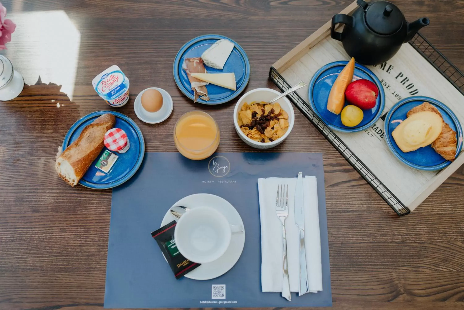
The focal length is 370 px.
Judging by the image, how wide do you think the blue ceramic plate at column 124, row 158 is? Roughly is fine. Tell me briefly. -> That'd be about 154 millimeters.
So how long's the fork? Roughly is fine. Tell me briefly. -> About 214 millimeters.
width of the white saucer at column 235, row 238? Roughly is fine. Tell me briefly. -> Somewhere near 152 millimeters.
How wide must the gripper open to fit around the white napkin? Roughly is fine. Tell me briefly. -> 106 millimeters, roughly.
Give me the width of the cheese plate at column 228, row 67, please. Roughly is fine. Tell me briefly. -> About 152 millimeters across.
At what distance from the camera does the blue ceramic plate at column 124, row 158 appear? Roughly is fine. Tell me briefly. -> About 707 millimeters from the camera.
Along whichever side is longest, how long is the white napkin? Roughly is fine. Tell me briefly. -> About 208 millimeters, I think.
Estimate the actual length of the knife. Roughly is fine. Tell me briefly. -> I'd put the knife at 220 millimeters.
